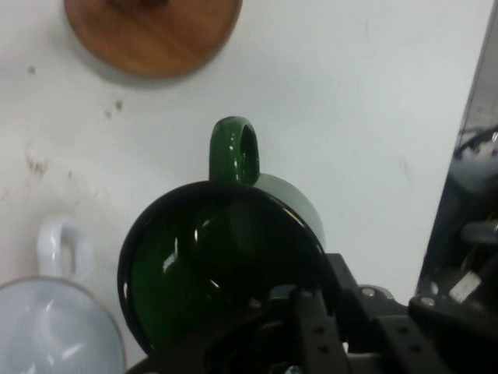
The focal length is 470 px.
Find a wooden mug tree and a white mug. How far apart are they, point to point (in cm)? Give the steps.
Wooden mug tree: at (151, 38), depth ≈ 39.6 cm
White mug: at (57, 331), depth ≈ 38.5 cm
Offset in the image plane ≈ 25.2 cm
Depth offset = 39.6 - 38.5 = 1.1 cm
Total distance = √(offset in the image plane² + depth offset²) = √(25.2² + 1.1²) = 25.2 cm
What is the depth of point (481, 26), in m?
0.40
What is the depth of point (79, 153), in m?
0.40
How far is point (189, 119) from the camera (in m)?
0.40
